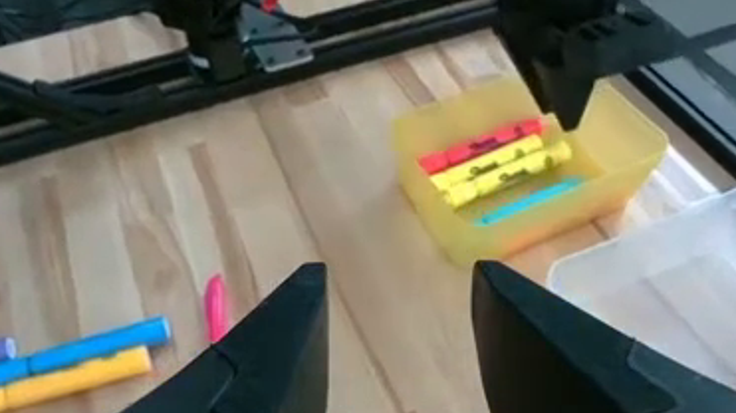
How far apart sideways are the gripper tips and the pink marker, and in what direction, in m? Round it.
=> 0.11 left
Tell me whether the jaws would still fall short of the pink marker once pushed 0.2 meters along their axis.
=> yes
